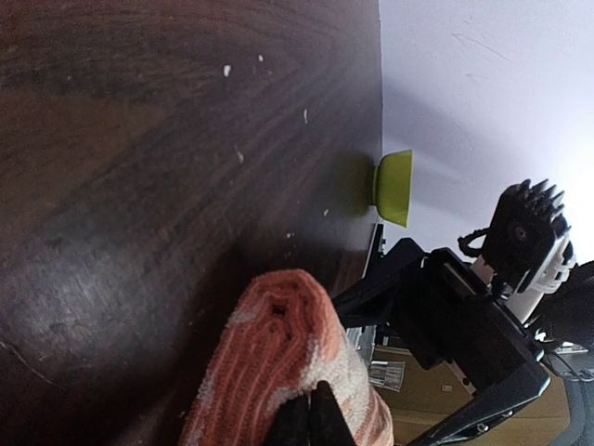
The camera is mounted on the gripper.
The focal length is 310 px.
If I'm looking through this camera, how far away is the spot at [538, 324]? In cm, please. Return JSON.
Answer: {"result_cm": 18.4}
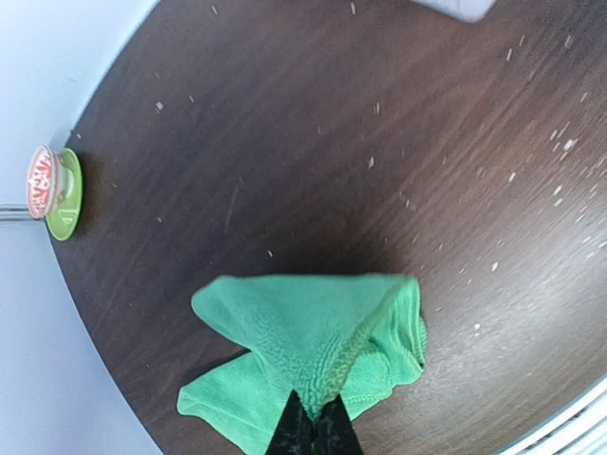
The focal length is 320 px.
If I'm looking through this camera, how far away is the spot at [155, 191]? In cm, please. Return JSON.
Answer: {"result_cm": 34.7}
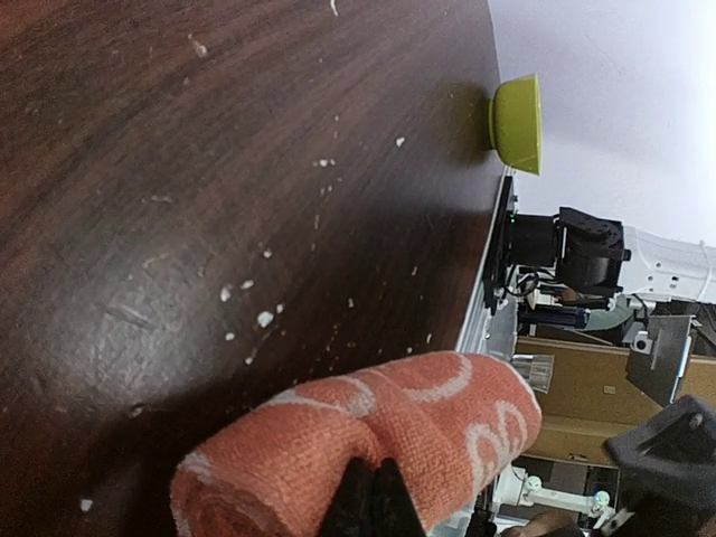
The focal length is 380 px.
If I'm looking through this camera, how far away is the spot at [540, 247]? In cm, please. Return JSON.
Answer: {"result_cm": 39.9}
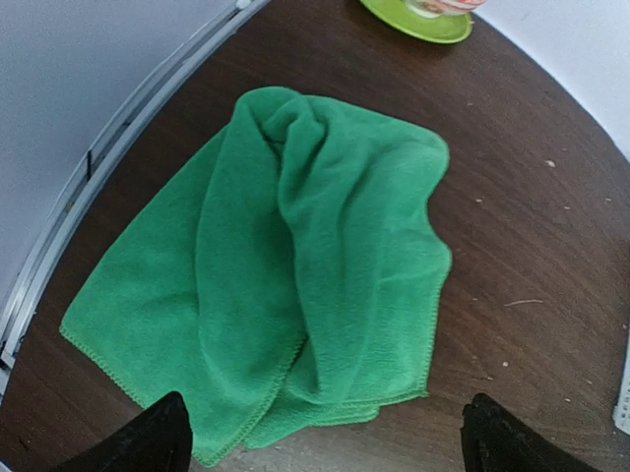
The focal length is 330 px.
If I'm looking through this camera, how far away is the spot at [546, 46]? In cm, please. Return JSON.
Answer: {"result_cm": 35.4}
